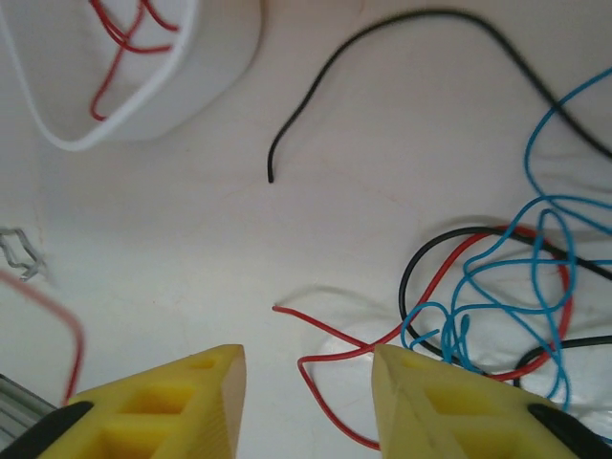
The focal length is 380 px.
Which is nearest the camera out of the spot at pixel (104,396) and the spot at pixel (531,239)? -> the spot at pixel (104,396)
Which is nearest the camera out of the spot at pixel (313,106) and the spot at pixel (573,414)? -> the spot at pixel (573,414)
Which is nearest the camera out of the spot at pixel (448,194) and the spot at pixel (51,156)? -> the spot at pixel (448,194)
